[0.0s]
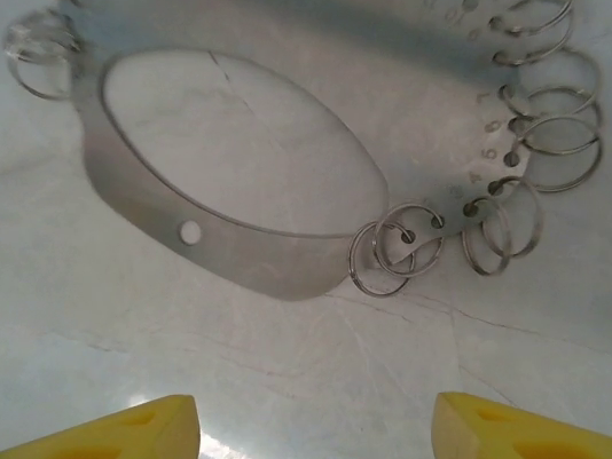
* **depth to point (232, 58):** 0.157 m
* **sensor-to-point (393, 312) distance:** 0.141 m
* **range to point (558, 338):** 0.128 m
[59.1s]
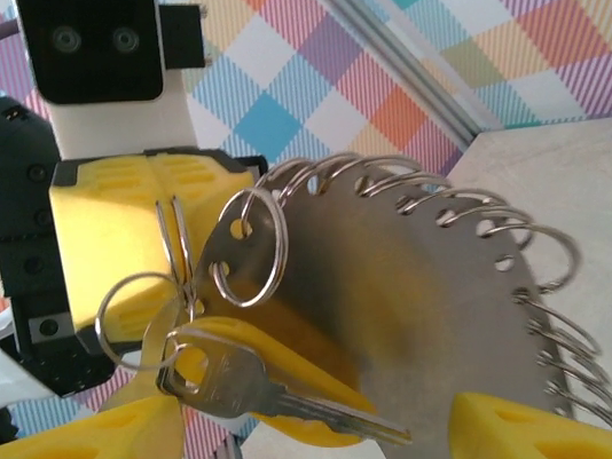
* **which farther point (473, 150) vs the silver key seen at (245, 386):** point (473, 150)
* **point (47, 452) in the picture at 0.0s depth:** 0.068 m
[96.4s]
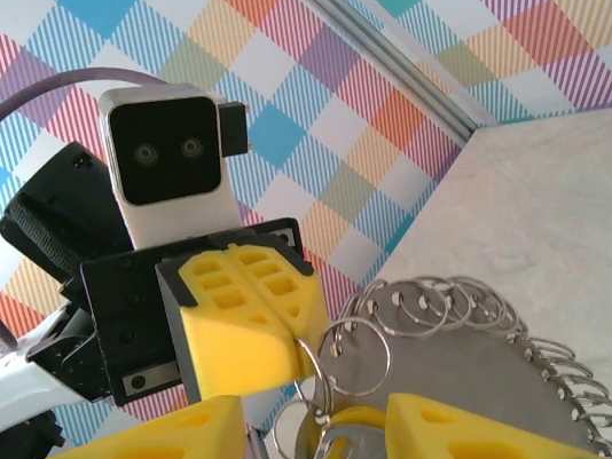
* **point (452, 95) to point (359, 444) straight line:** 0.833 m
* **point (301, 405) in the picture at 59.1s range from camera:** 0.096 m
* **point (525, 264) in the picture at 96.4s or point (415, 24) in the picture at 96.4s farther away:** point (415, 24) in the picture at 96.4s
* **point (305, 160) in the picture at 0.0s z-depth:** 0.149 m
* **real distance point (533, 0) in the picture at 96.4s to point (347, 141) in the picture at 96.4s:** 0.381 m
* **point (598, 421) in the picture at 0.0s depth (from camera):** 0.125 m
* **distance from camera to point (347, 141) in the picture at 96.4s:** 0.857 m
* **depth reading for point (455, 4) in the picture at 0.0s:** 0.138 m
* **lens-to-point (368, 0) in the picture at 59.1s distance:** 0.757 m
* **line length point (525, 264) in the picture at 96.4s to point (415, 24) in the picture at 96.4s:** 0.431 m
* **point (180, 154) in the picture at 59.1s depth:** 0.154 m
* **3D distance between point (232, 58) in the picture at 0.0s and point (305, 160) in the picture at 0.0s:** 0.044 m
